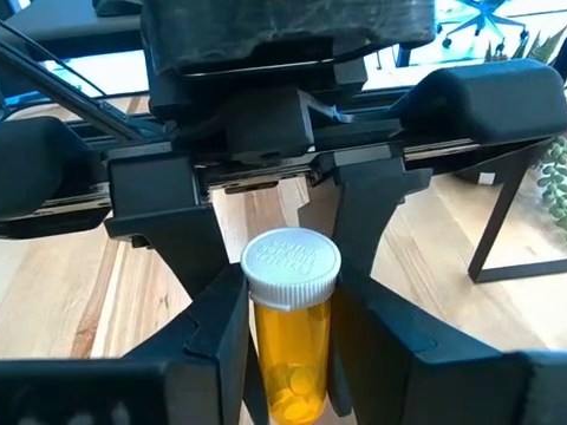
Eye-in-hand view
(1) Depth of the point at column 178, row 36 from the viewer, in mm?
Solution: 70 mm
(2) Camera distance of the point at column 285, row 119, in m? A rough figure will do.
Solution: 0.11 m
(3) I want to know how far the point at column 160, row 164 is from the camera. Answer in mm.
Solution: 103 mm
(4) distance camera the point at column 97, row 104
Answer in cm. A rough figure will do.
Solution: 42 cm
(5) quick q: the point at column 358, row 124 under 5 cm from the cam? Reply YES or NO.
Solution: NO
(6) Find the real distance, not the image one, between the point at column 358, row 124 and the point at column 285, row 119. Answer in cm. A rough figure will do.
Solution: 3 cm
